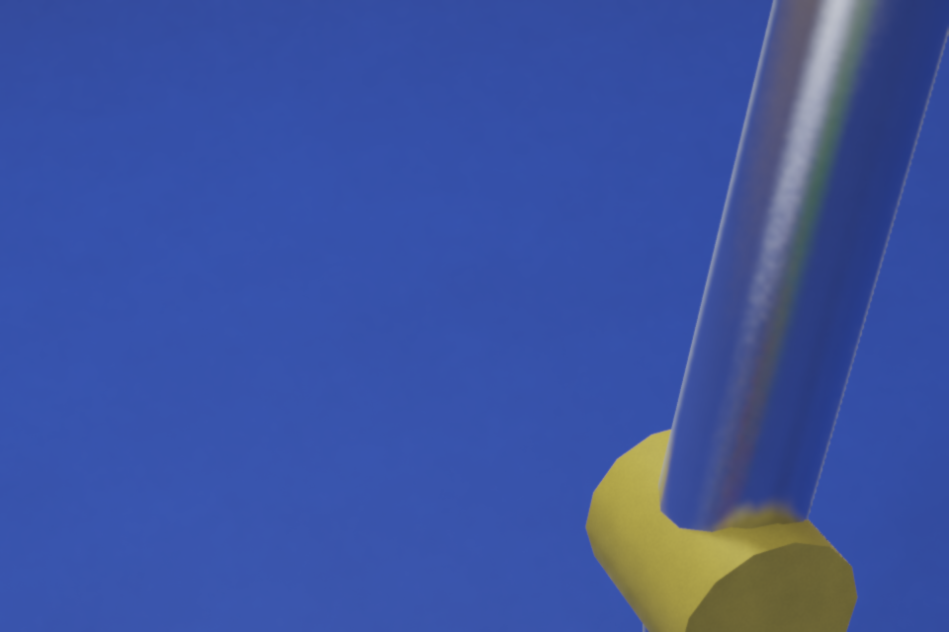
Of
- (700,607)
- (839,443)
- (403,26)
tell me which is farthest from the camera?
(403,26)

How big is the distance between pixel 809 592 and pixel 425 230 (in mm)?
511

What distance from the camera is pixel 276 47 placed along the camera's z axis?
119.5 cm

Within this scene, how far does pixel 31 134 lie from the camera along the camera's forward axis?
3.587 feet

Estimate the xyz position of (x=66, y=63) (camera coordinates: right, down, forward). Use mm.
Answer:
(-291, -180, 1193)

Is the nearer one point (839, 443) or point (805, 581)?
point (805, 581)

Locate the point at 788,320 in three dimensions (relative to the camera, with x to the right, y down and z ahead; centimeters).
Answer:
(8.2, 0.1, 43.7)

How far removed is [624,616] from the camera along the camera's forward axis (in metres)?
0.670

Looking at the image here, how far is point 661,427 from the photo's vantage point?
77.8 cm

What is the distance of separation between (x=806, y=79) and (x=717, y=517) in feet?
0.420

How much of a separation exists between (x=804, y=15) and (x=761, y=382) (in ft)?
0.325

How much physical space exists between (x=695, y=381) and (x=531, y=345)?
1.258 feet

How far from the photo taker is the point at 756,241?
0.433 metres

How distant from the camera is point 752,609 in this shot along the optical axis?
467 millimetres

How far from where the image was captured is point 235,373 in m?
0.837

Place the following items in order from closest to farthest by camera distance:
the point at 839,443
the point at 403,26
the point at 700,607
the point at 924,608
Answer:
the point at 700,607 → the point at 924,608 → the point at 839,443 → the point at 403,26

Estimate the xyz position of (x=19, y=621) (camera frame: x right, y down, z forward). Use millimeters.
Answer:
(-187, 126, 688)

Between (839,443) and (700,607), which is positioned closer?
(700,607)

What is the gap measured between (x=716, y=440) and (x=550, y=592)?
0.242 meters

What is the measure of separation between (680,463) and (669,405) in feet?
1.058

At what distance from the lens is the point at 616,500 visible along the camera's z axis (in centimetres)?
49.9

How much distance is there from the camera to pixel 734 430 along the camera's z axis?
1.491 ft
